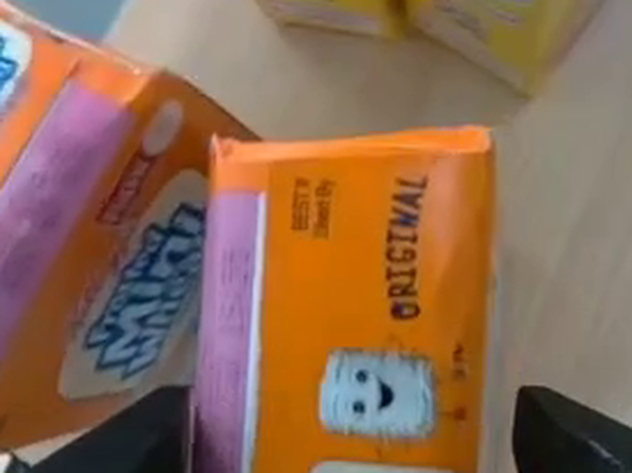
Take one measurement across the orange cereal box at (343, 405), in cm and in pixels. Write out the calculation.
True size ≈ 3.7 cm
Edge pixels: (194, 397), (481, 414)
Size in the image = √((481 - 194)² + (414 - 397)²) = 288 px
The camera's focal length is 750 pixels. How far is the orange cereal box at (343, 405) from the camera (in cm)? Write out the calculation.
Distance from the camera = focal length × true size / size in the image = 750 × 3.7 / 288 = 9.6 cm
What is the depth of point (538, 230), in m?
0.21
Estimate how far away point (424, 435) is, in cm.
8.9
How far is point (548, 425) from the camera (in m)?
0.09
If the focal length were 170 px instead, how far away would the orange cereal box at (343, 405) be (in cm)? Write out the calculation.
Distance from the camera = focal length × true size / size in the image = 170 × 3.7 / 288 = 2.2 cm
